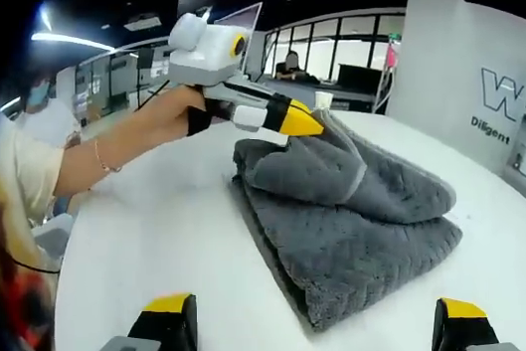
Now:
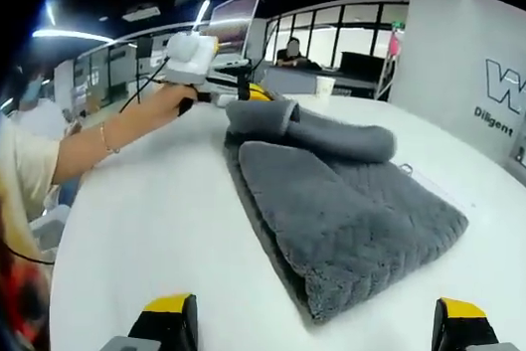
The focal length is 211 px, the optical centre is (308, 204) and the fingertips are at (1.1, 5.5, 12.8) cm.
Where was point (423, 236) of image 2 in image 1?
[417, 249]
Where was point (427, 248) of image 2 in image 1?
[420, 260]
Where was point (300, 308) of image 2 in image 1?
[301, 318]
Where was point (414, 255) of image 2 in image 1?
[407, 267]
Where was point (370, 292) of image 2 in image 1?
[365, 303]
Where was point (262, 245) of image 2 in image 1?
[264, 259]
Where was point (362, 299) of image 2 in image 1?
[358, 309]
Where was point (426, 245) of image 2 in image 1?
[419, 257]
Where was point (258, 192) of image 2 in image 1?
[260, 208]
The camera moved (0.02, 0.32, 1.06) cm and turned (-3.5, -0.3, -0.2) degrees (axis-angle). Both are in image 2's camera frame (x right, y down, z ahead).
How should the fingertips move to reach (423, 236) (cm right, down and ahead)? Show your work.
In image 1: (417, 249)
Lens distortion: too large to triangulate
Estimated depth ≈ 18.8 cm
Right of the camera ≈ 11.4 cm
Down from the camera ≈ 3.1 cm
From the fingertips = (right, down, depth) - fingertips = (11.4, 3.1, 18.8) - (1.1, 5.5, 12.8) = (10.3, -2.4, 6.0) cm
Would closing now pinch that exact spot? no
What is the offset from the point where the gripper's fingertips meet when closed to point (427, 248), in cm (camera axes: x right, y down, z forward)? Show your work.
In image 1: (420, 260)
Lens distortion: too large to triangulate
Estimated depth ≈ 17.7 cm
Right of the camera ≈ 11.3 cm
Down from the camera ≈ 4.1 cm
From the fingertips = (right, down, depth) - fingertips = (11.3, 4.1, 17.7) - (1.1, 5.5, 12.8) = (10.2, -1.4, 4.9) cm
Would closing now pinch that exact spot? no
